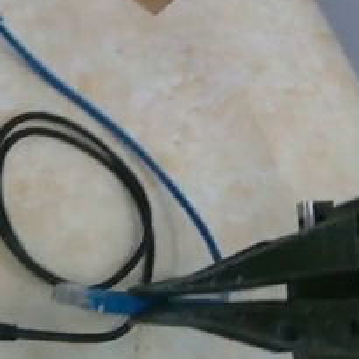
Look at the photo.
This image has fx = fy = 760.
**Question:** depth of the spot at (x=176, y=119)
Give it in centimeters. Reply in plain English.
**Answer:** The estimated depth of the spot at (x=176, y=119) from the camera is 59.1 centimetres.

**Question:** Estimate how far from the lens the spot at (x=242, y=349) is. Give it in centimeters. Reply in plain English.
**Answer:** The spot at (x=242, y=349) has a depth from the camera of 53.1 centimetres.

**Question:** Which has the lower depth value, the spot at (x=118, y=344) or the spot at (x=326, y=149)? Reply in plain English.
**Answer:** In the depth comparison of the spot at (x=118, y=344) and the spot at (x=326, y=149), the closer one is the spot at (x=118, y=344).

